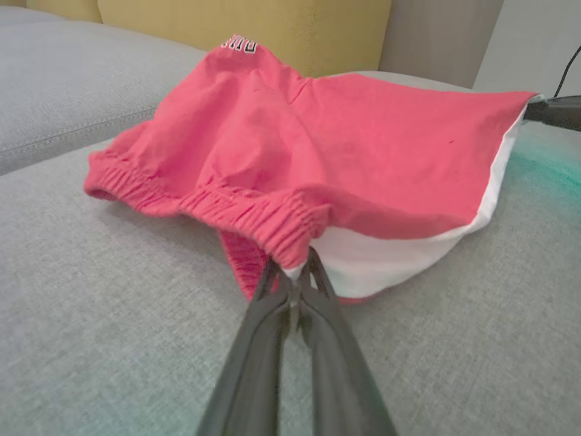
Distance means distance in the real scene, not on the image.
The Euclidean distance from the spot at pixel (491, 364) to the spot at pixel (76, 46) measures 34in.
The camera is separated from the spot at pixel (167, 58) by 23in.
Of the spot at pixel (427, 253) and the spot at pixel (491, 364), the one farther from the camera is the spot at pixel (427, 253).
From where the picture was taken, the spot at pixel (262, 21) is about 26in away.
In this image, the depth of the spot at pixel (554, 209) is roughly 8in.
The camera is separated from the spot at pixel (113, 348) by 4in.
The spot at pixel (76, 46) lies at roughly 25in from the camera.
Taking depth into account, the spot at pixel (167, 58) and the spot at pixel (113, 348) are 24in apart.
